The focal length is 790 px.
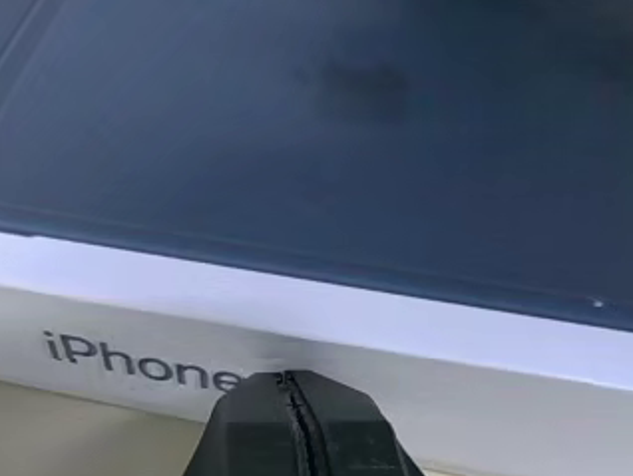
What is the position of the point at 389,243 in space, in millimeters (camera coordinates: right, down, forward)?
(9, 1, 102)

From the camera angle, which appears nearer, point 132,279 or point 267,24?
point 132,279

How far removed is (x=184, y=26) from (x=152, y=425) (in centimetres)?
6.2

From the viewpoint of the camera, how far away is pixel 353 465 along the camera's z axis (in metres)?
0.070

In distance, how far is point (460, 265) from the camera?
0.334 feet

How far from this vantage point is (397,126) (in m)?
0.113

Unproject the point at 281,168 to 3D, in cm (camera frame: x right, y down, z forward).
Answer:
(-0.5, -0.9, 10.8)

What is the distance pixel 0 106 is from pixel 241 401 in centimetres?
6.1

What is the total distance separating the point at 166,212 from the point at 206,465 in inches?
1.65

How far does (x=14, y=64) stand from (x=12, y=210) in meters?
0.031

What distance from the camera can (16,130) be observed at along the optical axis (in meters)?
0.109

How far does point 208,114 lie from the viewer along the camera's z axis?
11.3cm

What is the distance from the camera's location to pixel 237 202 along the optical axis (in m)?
0.105

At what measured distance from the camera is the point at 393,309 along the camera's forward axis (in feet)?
0.311

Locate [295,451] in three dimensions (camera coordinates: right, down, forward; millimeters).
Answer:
(-2, 20, 71)

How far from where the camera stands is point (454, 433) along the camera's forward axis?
0.096 m

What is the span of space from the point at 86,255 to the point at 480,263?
0.049 metres

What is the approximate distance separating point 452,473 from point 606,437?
0.022 metres

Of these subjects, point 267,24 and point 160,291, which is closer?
point 160,291

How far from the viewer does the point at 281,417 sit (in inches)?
3.05

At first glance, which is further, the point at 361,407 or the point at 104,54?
the point at 104,54
